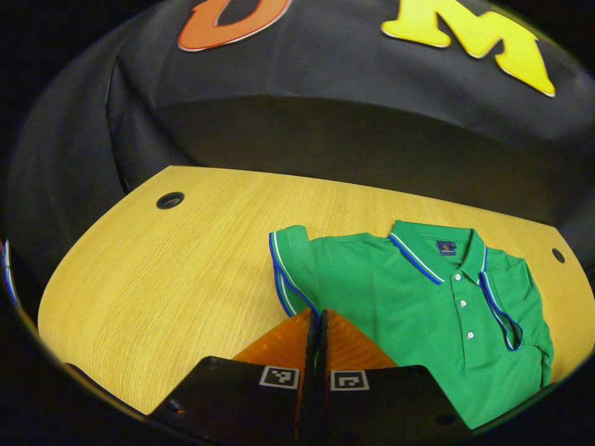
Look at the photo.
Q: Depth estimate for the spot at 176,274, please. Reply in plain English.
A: 8.2 inches from the camera.
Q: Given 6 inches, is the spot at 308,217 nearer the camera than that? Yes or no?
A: no
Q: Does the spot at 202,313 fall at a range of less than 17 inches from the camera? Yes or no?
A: yes
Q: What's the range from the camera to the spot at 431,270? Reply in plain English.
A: 7.0 inches, roughly.
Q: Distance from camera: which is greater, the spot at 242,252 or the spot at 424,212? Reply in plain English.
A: I'd go with the spot at 424,212.
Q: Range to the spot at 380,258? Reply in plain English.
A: Around 7.9 inches.
